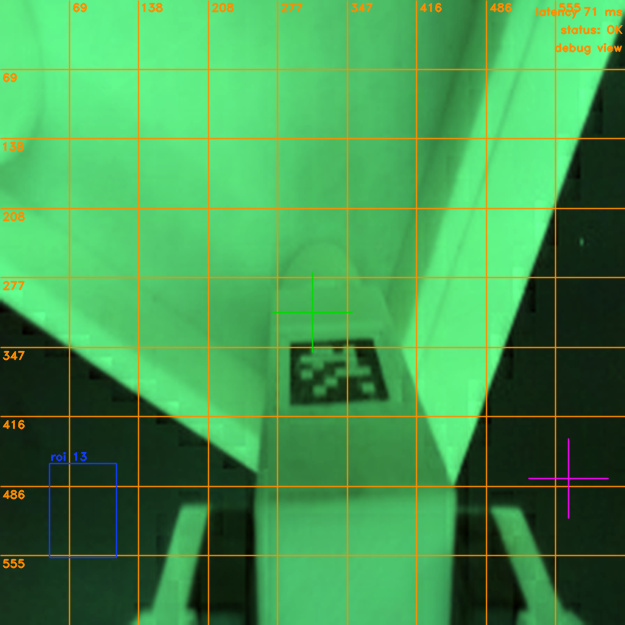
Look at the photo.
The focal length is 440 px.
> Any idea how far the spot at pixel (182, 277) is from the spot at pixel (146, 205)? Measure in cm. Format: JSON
{"result_cm": 1.8}
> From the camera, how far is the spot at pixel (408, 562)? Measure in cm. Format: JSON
{"result_cm": 6.8}
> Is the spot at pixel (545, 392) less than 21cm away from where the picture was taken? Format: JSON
{"result": true}
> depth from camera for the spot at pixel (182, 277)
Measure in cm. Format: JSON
{"result_cm": 15.1}
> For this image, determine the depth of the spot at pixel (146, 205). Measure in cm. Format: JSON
{"result_cm": 14.6}
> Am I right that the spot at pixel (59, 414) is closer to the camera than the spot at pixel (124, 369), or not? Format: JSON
{"result": false}
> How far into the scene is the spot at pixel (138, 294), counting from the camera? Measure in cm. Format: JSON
{"result_cm": 15.0}
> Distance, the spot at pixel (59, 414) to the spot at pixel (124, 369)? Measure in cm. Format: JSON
{"result_cm": 5.1}
